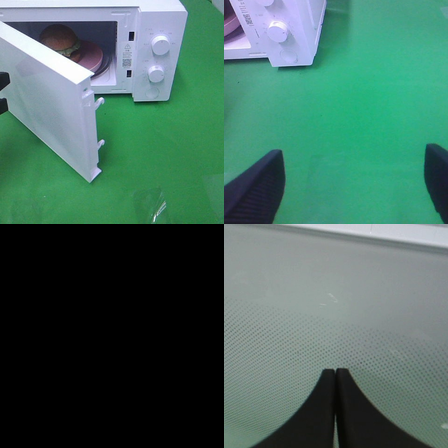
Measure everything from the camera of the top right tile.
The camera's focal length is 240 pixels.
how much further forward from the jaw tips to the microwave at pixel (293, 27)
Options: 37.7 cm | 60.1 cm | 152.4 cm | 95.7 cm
37.7 cm
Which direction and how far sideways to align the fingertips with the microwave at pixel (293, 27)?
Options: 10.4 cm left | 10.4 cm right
10.4 cm left
